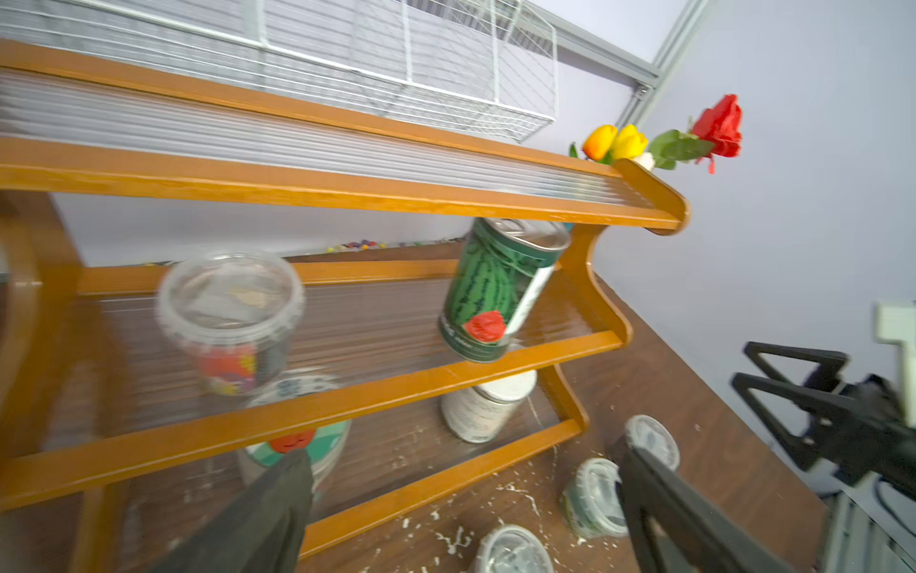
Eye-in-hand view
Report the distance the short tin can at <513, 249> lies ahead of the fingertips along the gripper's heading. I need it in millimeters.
145 mm
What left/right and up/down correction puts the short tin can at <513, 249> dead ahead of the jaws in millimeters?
Right by 36 mm, then up by 7 mm
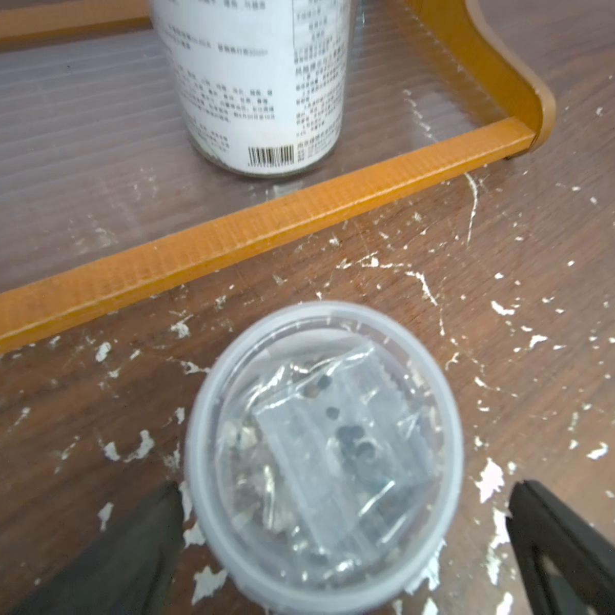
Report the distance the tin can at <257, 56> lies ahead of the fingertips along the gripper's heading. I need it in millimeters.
86 mm
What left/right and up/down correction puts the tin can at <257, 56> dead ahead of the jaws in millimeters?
Left by 30 mm, then up by 106 mm
